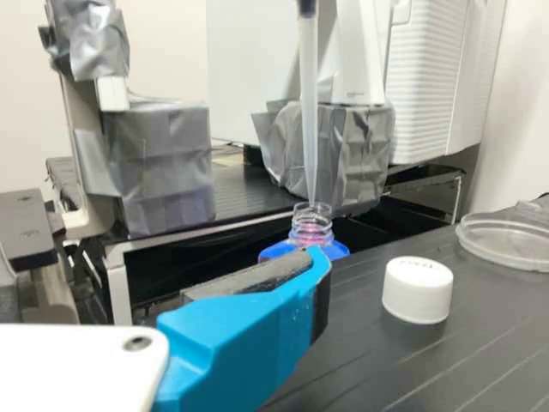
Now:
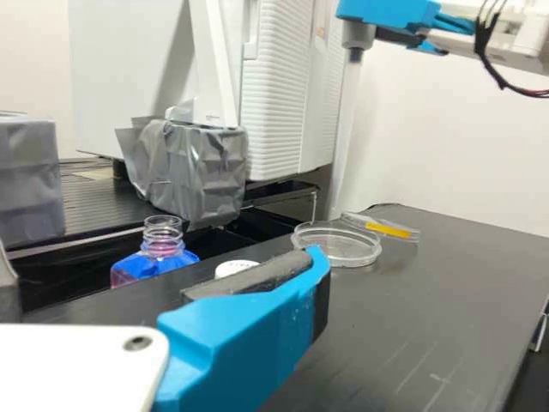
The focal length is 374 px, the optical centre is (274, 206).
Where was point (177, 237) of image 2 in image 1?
[327, 226]
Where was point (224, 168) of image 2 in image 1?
[367, 151]
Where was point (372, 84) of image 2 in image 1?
[540, 44]
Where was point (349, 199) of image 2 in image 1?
[501, 185]
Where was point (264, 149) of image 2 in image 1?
[411, 128]
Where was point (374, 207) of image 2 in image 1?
[546, 195]
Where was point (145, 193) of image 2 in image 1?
[279, 179]
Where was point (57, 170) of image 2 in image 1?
[209, 156]
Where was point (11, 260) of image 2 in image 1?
[169, 243]
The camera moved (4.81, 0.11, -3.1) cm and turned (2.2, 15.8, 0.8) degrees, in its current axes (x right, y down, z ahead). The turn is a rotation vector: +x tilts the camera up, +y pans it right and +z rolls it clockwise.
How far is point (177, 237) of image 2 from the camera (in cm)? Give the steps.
Same point in image 1: (327, 226)
Lens distortion: small
Corrected for the turn = (327, 226) rotated by (-2.2, -15.8, -0.8) degrees = (224, 240)
Parallax in x = 224 - 177 = 47 px
Pixels from centre = 224 - 274 = -50 px
Depth = (focal length * move right - pixels from centre * move ahead) / parallax = (374 * 4.81 - (-50) * (-3.1)) / 47 = (1798.94 - 155) / 47 = 1643.94 / 47 = 35.0 cm
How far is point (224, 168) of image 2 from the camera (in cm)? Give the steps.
Same point in image 1: (367, 151)
Lens distortion: small
Corrected for the turn = (367, 151) rotated by (-2.2, -15.8, -0.8) degrees = (261, 167)
Parallax in x = 261 - 224 = 37 px
Pixels from centre = 261 - 274 = -13 px
Depth = (focal length * move right - pixels from centre * move ahead) / parallax = (374 * 4.81 - (-13) * (-3.1)) / 37 = (1798.94 - 40.3) / 37 = 1758.64 / 37 = 47.5 cm
